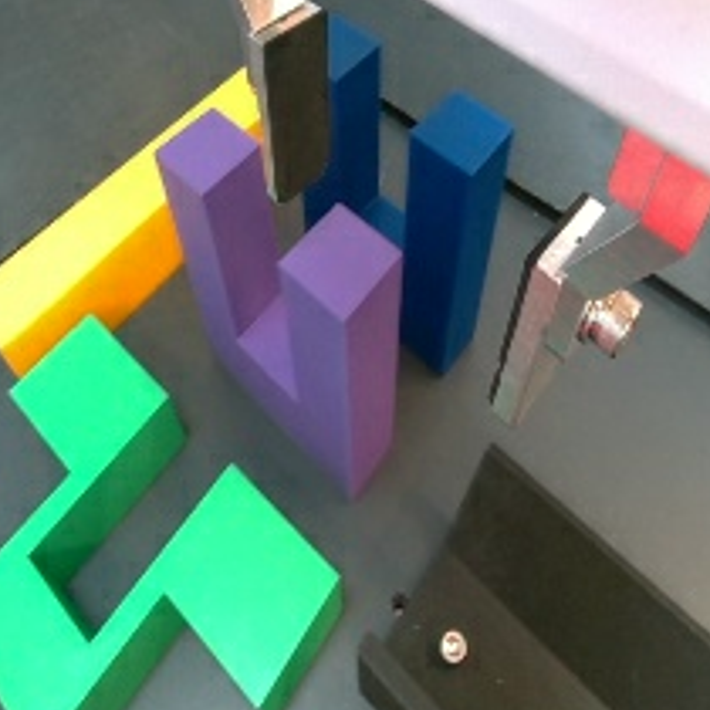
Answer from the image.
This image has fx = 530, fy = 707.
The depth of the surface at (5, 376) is 28cm.
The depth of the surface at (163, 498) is 25cm.
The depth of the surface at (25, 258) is 27cm.
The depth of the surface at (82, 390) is 24cm.
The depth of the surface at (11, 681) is 19cm.
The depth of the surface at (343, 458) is 23cm.
